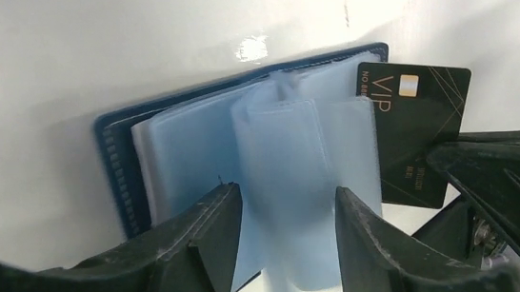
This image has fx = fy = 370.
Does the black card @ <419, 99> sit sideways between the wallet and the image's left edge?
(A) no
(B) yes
A
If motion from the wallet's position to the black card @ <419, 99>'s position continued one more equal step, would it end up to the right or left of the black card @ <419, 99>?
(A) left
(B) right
B
